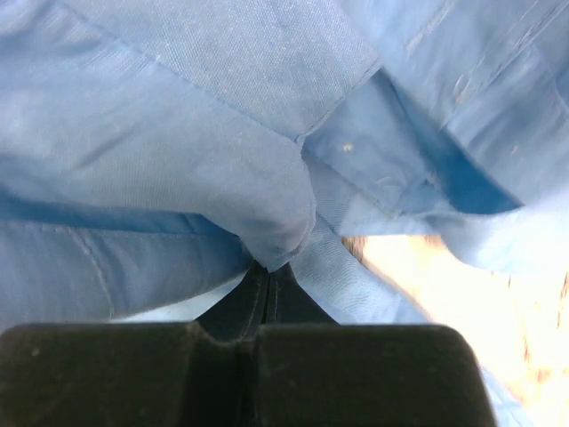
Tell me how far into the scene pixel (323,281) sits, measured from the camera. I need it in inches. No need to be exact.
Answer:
6 in or so.
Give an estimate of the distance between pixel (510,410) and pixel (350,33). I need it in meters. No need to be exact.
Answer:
approx 0.27 m
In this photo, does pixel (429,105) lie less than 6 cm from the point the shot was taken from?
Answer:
No
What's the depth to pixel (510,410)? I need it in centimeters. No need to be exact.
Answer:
That's 24 cm.
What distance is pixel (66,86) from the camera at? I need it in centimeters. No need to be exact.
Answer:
It's roughly 9 cm from the lens.
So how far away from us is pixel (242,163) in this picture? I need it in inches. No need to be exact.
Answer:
Depth: 4 in.
